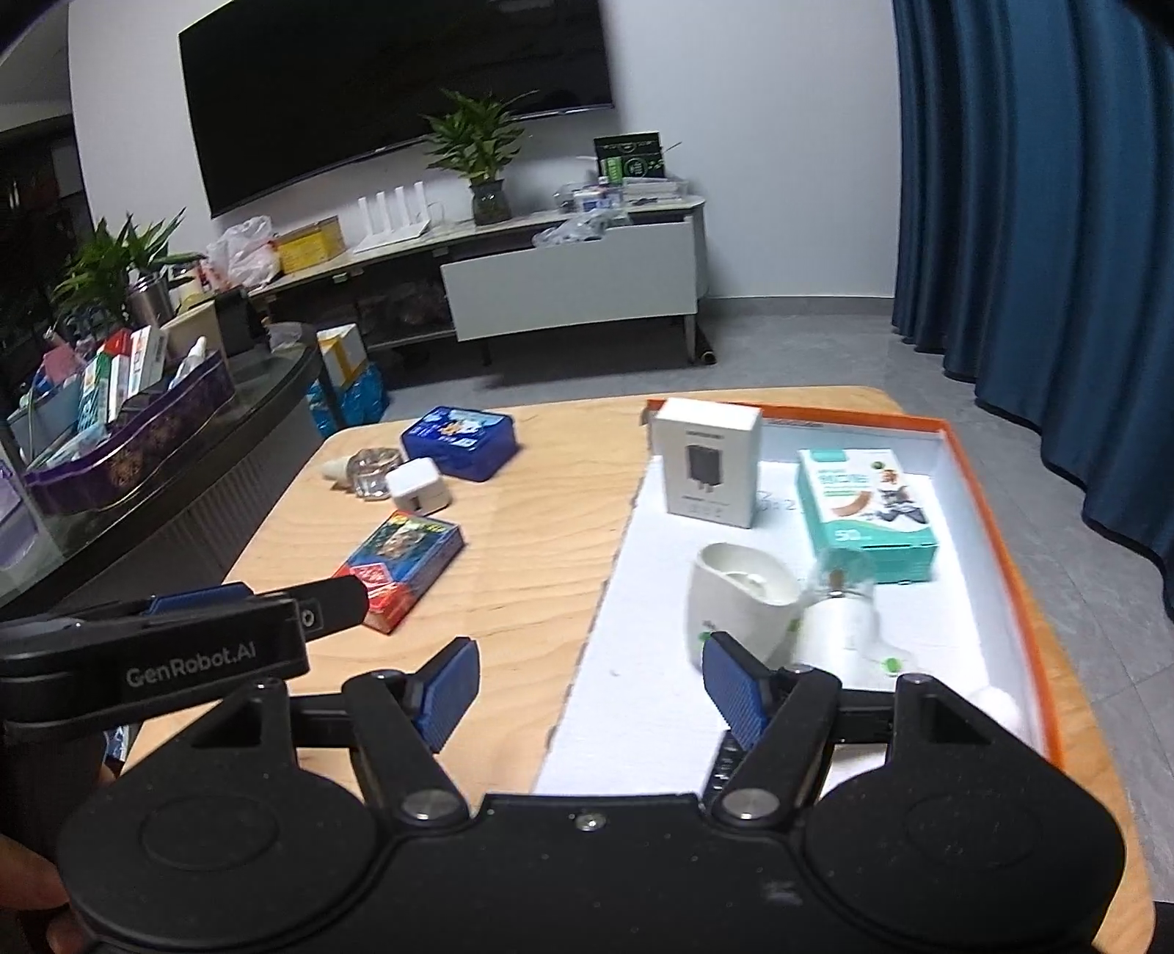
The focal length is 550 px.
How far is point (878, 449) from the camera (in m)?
0.34
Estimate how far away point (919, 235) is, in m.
1.27
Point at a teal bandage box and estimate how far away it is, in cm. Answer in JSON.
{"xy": [858, 498], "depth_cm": 30.7}
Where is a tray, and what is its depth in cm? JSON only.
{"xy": [642, 726], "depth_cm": 25.2}
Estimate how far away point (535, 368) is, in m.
1.57
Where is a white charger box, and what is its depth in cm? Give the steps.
Pixel: (706, 442)
Edges: (663, 459), (757, 465)
Apparent size = √((757 - 663)² + (465 - 459)²) = 94 px
Physical size ≈ 5.9 cm
Distance = focal length · physical size / apparent size = 550 · 5.9 / 94 = 34.5 cm
